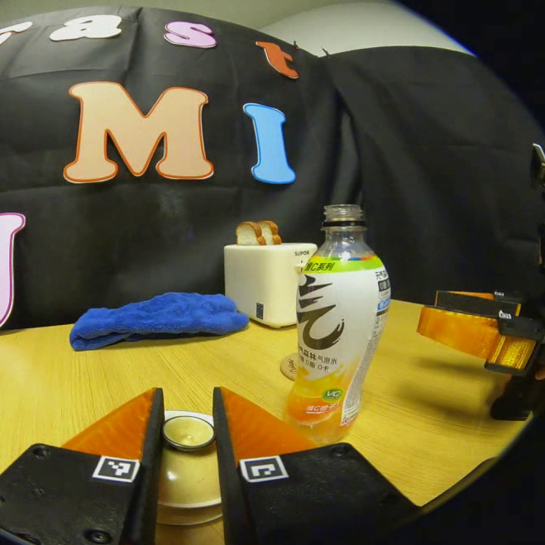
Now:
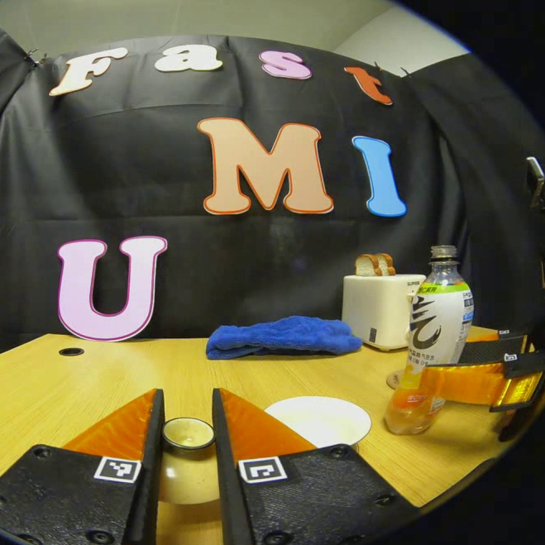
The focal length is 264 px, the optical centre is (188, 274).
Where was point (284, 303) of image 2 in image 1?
[159, 279]
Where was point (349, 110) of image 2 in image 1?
[247, 79]
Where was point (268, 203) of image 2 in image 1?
[138, 169]
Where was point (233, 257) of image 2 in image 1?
[97, 231]
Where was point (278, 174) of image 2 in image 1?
[152, 138]
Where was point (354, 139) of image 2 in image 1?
[246, 106]
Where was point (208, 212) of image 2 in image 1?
[69, 181]
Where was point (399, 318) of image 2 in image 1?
[288, 291]
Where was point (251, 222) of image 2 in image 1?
[119, 191]
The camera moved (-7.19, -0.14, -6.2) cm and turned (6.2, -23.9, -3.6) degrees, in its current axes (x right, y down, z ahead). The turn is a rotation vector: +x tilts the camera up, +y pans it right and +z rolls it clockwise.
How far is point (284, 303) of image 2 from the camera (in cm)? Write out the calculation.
In image 1: (159, 279)
Lens distortion: too large to triangulate
Estimated depth ≈ 73.4 cm
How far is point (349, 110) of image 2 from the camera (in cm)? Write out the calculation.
In image 1: (247, 79)
Lens distortion: too large to triangulate
Estimated depth ≈ 65.1 cm
